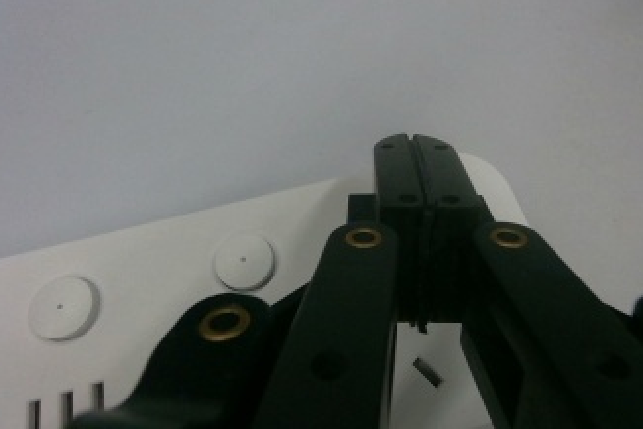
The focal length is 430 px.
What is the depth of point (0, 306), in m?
0.099
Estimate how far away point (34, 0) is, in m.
0.178
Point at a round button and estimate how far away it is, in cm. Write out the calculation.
Location: (65, 302)
Endpoints: (30, 307), (97, 307)
Apparent size = 97 - 30 = 67 px
Real size ≈ 1.5 cm
Depth = focal length × real size / apparent size = 430 × 1.5 / 67 = 9.6 cm
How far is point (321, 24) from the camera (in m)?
0.179
